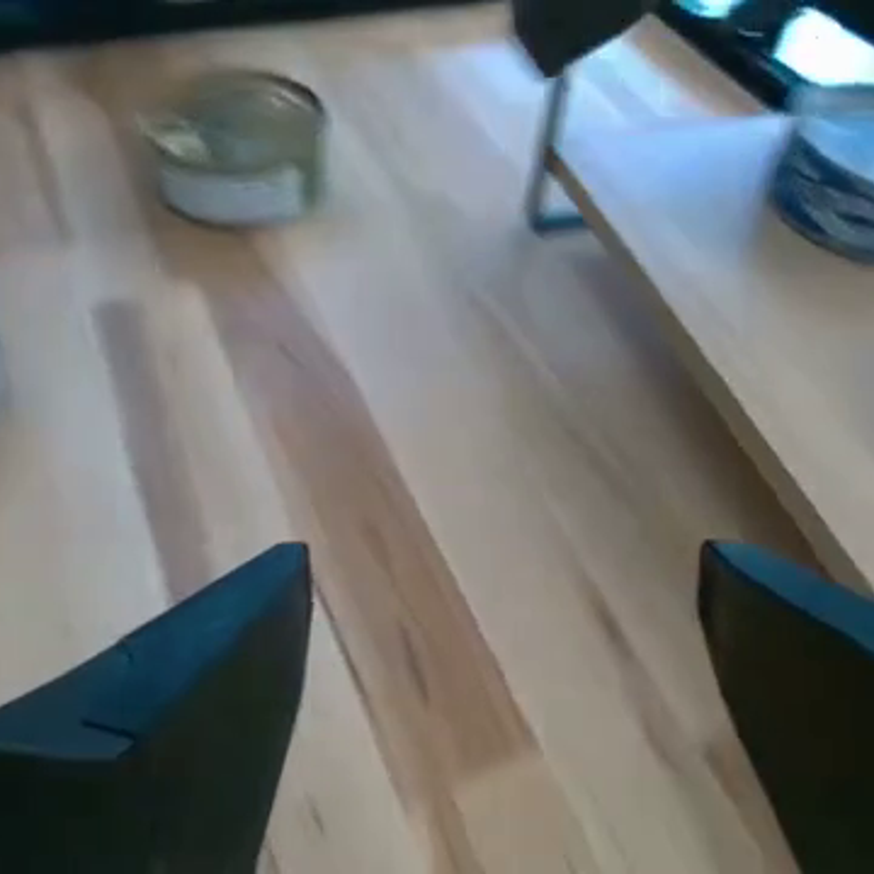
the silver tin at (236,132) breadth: 2.9 inches
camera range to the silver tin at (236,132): 14.1 inches
